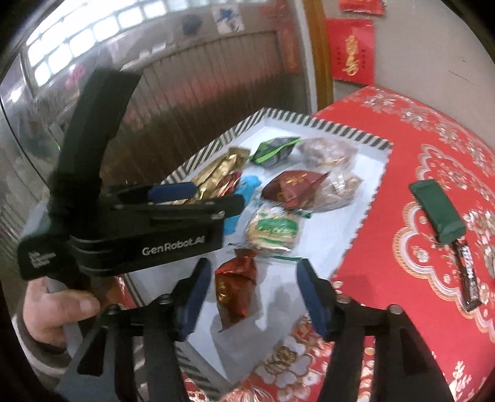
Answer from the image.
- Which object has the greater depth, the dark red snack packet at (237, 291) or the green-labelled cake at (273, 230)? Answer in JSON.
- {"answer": "green-labelled cake"}
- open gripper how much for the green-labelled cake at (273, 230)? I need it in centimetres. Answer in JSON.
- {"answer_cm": 4.8}
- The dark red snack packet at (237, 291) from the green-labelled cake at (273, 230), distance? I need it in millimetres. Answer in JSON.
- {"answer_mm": 63}
